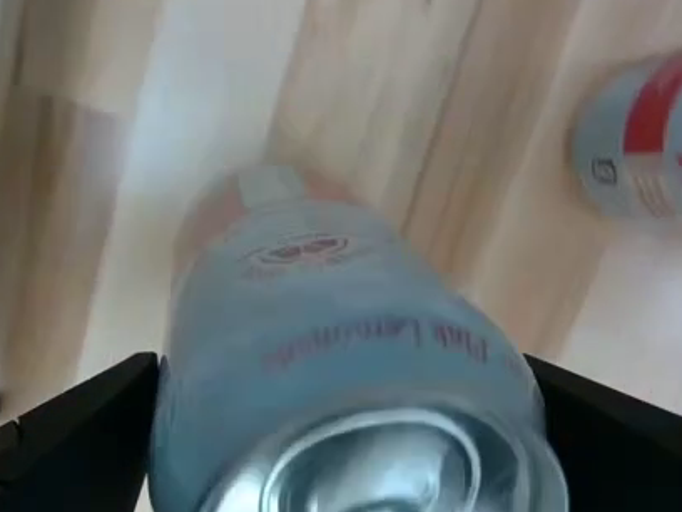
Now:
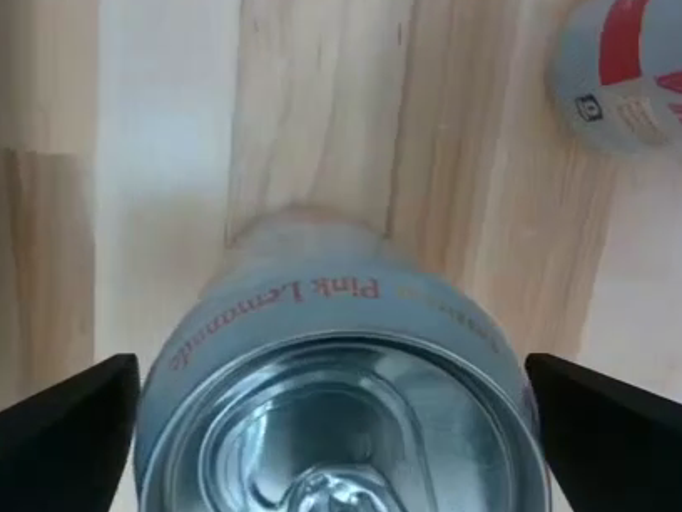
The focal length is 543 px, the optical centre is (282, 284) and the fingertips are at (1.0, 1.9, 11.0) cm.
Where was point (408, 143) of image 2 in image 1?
[433, 166]
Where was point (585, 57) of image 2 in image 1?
[611, 126]
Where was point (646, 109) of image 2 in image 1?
[660, 182]
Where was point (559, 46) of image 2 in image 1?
[584, 111]
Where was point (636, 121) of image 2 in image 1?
[647, 191]
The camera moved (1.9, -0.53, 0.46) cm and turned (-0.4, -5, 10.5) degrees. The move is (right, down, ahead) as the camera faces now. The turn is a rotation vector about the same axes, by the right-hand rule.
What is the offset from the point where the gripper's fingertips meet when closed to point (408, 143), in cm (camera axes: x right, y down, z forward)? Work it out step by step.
Match in image 1: (433, 166)
Lens distortion: small
Corrected for the turn = (433, 166) rotated by (0.4, 5, -10.5) degrees = (460, 128)
Disparity in x = 460 - 408 = 52 px
Pixels from centre = 460 - 282 = 178 px
Depth = (focal length × move right - pixels from centre × move ahead) / disparity = (543 × 1.9 - 178 × 0.46) / 52 = (1031.7 - 81.88) / 52 = 949.82 / 52 = 18.3 cm
Right of the camera = (x - centre x) × depth / focal length = (408 - 282) × 18.3 / 543 = 4.2 cm
Down from the camera = (y - centre y) × depth / focal length = (143 - 284) × 18.3 / 543 = -4.8 cm
Offset = (right, down, depth) - fingertips = (4.2, -4.8, 18.3) - (1.0, 1.9, 11.0) = (3.2, -6.7, 7.3) cm
Would closing now pinch that exact spot? no
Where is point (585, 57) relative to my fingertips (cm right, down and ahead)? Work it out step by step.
Match in image 1: (611, 126)
Lens distortion: small
Corrected for the turn = (611, 126) rotated by (0.4, 5, -10.5) degrees = (642, 47)
Disparity in x = 642 - 585 = 57 px
Pixels from centre = 642 - 282 = 360 px
Depth = (focal length × move right - pixels from centre × move ahead) / disparity = (543 × 1.9 - 360 × 0.46) / 57 = (1031.7 - 165.6) / 57 = 866.1 / 57 = 15.2 cm
Right of the camera = (x - centre x) × depth / focal length = (585 - 282) × 15.2 / 543 = 8.5 cm
Down from the camera = (y - centre y) × depth / focal length = (57 - 284) × 15.2 / 543 = -6.4 cm
Offset = (right, down, depth) - fingertips = (8.5, -6.4, 15.2) - (1.0, 1.9, 11.0) = (7.5, -8.3, 4.2) cm
Would closing now pinch that exact spot? no
